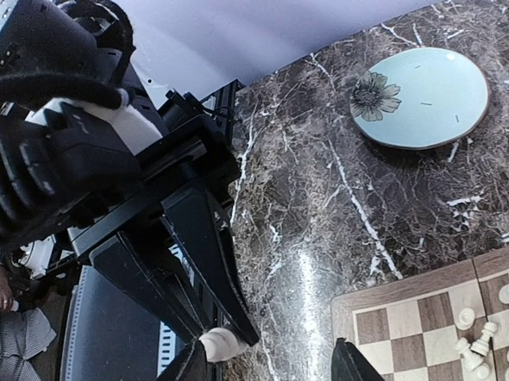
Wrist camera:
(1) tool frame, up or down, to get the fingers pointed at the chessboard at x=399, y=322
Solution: Down.
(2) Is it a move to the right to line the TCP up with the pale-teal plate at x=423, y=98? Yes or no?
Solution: Yes.
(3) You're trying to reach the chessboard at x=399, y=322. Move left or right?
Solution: Right.
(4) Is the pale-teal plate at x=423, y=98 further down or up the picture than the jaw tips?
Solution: Up.
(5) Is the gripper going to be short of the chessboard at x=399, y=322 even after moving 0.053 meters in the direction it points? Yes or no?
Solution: Yes.
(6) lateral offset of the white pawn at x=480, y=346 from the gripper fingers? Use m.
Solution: Right by 0.165 meters.
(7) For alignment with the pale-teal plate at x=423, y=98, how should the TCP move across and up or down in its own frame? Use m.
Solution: Right by 0.208 meters / up by 0.072 meters.
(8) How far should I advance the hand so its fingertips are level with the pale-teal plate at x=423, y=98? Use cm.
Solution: 31.3 centimeters.
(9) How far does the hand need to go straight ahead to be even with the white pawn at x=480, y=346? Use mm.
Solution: 47 millimeters.
